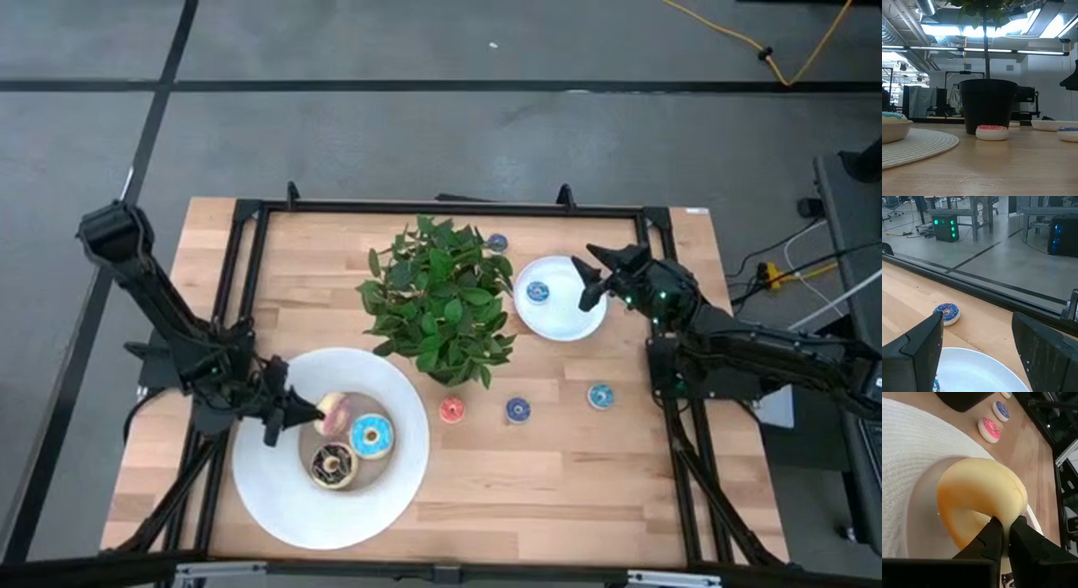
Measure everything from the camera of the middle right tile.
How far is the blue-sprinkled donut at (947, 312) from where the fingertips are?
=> ~0.204 m
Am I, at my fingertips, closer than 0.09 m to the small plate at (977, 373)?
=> no
